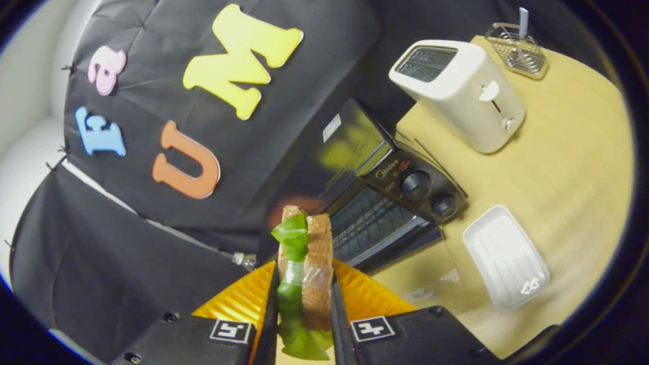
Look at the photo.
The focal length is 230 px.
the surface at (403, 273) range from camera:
35 cm
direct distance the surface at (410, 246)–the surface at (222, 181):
71 cm
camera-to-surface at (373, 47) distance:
51 cm
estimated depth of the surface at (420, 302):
28 cm
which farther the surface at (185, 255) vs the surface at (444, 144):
the surface at (185, 255)
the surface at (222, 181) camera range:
80 cm
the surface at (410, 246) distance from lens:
36 cm
